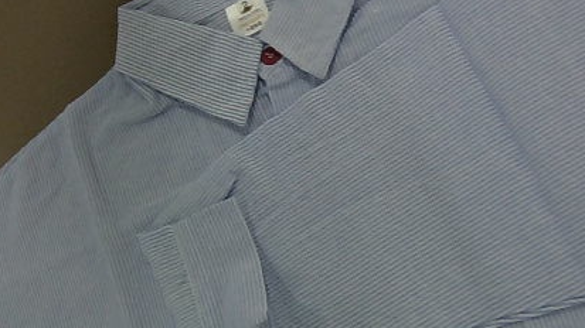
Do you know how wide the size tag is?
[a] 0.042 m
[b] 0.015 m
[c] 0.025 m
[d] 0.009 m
c
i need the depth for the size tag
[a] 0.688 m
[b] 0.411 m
b
